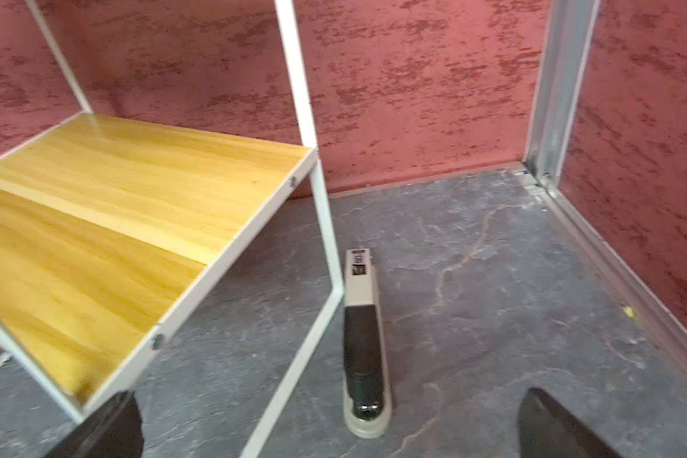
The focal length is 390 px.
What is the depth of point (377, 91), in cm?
48.0
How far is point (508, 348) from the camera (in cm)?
32.4
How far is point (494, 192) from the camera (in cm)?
47.3
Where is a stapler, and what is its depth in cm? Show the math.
Pixel: (364, 350)
Edge pixels: (342, 343), (384, 343)
Size in pixels = 384 − 342 = 42 px
Actual size ≈ 3.0 cm
Depth = focal length × actual size ÷ size in pixels = 390 × 3.0 ÷ 42 = 27.9 cm
